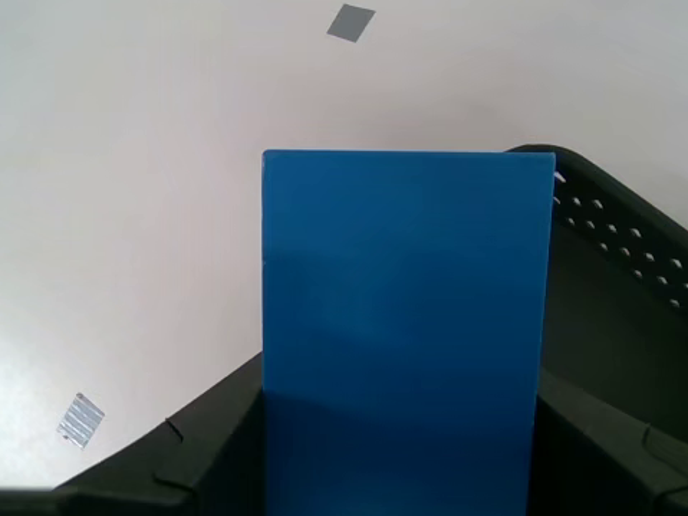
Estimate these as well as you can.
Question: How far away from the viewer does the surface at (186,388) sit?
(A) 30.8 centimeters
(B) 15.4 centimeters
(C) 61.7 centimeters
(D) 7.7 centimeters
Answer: A

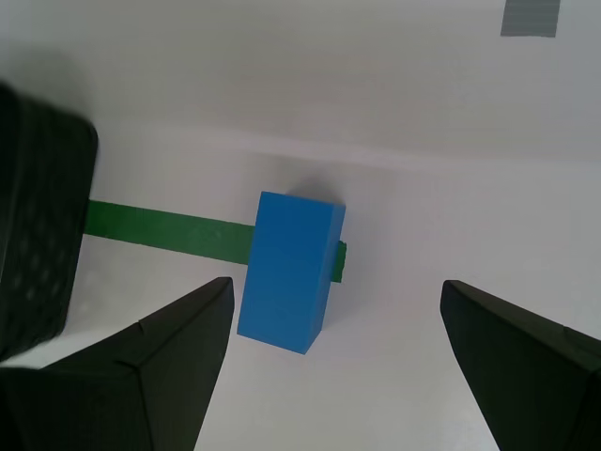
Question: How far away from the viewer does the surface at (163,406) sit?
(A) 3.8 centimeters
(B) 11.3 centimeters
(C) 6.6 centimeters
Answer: C

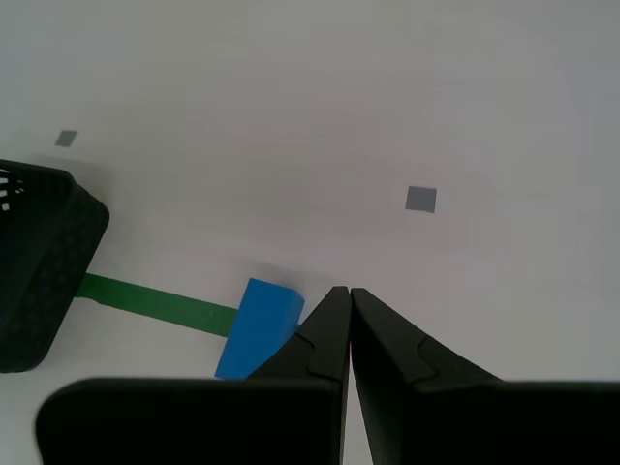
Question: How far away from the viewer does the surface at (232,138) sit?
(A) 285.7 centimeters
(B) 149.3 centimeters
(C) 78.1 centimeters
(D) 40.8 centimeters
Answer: D

